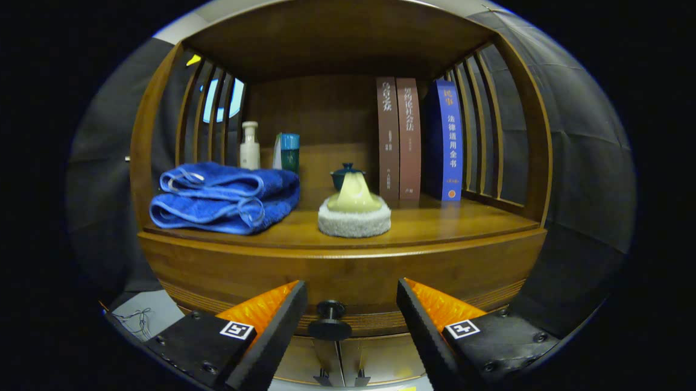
Estimate the real-world distance between the small cream-coloured bottle near (249, 146) and the teal cylindrical container near (289, 151). Tell me briefly.
They're about 90 mm apart.

The teal cylindrical container near (289, 151) and the folded blue terry towel near (225, 197): which one is nearer to the camera? Tell me briefly.
The folded blue terry towel is closer to the camera.

Need depth of the spot at pixel (353, 245) from the camera. Tell me briefly.
161 mm from the camera.

